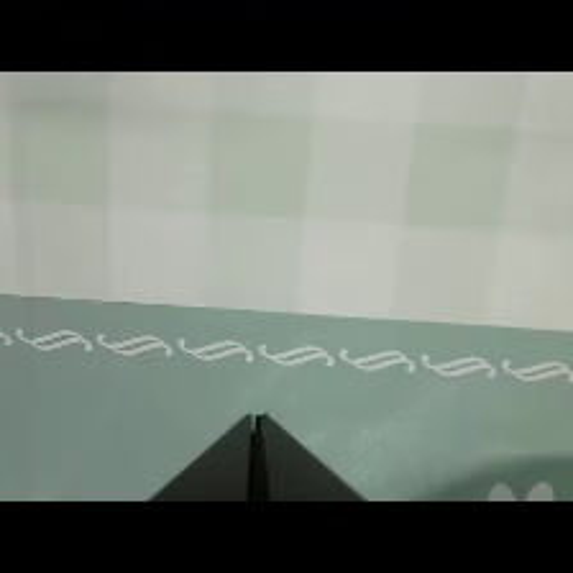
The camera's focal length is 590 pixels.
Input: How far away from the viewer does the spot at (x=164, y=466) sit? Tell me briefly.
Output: Approximately 11.3 inches.
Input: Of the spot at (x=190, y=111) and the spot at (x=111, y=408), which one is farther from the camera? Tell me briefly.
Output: That would be the spot at (x=111, y=408).
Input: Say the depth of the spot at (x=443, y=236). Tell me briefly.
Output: Maybe 10.2 inches.
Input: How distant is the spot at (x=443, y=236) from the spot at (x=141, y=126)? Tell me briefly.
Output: Approximately 5.5 inches.
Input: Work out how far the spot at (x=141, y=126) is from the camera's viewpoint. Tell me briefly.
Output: About 9.7 inches from the camera.
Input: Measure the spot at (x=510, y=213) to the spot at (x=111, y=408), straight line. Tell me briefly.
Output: Just about 7.9 inches.
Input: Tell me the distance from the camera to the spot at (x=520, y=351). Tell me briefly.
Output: Around 10.7 inches.
